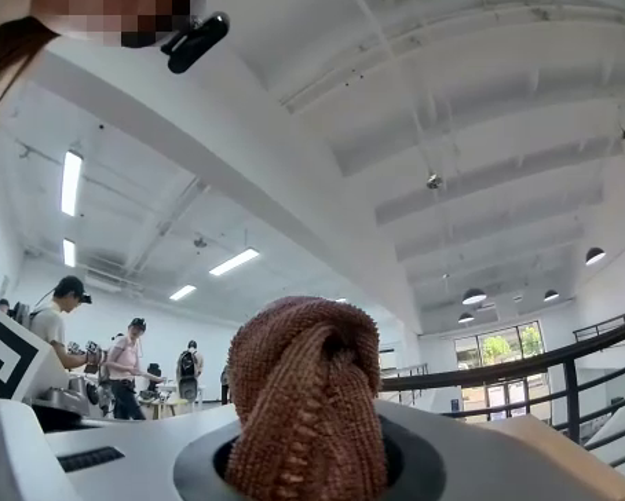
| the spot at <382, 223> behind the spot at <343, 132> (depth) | 134 centimetres |
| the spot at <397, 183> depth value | 334 centimetres |
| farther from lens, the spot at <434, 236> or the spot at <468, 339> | the spot at <468, 339> |
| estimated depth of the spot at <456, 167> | 288 centimetres |
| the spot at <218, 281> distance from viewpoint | 586 centimetres |
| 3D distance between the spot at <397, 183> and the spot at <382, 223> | 85 centimetres |
